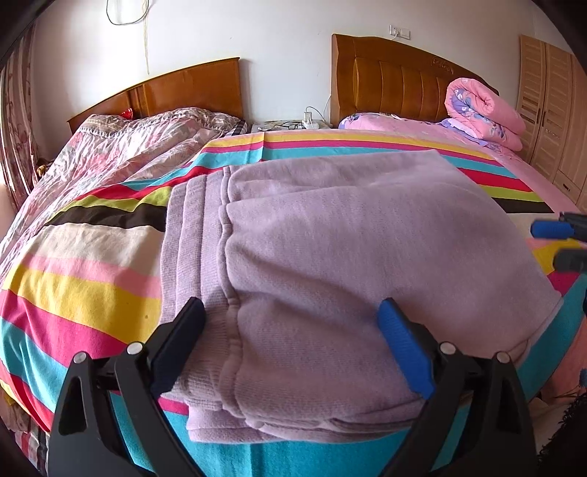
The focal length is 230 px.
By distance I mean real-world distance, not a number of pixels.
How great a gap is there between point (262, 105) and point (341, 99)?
53.5 centimetres

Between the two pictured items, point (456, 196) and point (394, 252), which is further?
point (456, 196)

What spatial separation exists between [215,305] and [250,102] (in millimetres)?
1588

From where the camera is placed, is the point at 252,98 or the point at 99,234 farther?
the point at 252,98

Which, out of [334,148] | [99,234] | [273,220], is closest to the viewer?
[273,220]

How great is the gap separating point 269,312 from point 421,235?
0.344 feet

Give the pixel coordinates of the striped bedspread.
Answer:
(84, 286)

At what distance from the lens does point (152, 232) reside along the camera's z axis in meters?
0.209

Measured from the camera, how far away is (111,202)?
0.253 m

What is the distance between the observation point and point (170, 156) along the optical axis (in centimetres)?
78.4

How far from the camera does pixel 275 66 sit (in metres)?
1.168

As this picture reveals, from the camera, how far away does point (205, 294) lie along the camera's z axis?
110 mm

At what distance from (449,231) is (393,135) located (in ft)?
1.452

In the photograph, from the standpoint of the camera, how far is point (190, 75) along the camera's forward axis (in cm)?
106.6

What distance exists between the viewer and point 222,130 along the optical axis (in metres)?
1.147

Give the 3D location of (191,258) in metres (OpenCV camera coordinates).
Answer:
(-0.062, 0.010, 0.128)

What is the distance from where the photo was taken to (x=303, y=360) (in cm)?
8.3

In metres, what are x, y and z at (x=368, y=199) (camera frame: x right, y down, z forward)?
(0.051, -0.028, 0.145)
